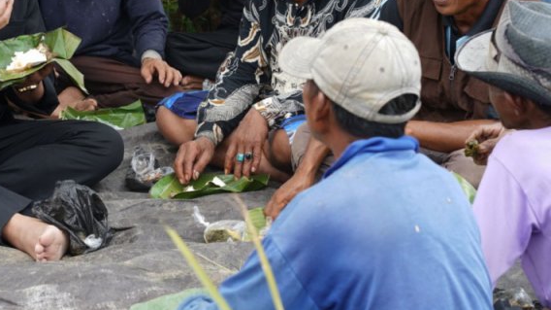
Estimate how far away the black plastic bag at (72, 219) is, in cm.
435.5
